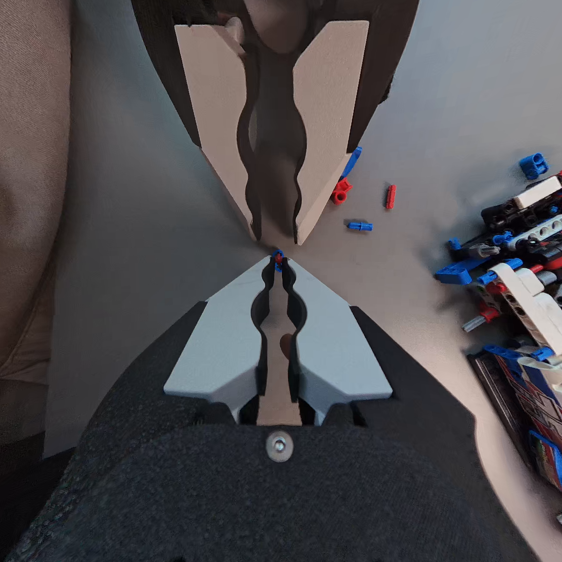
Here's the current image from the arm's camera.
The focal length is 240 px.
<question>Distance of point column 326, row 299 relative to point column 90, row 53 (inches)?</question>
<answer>8.8</answer>
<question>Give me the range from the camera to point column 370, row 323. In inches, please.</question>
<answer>3.4</answer>
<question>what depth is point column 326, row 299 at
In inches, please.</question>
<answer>3.9</answer>
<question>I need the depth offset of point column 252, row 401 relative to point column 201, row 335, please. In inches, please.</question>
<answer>3.5</answer>
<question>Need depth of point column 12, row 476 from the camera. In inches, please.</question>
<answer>6.6</answer>
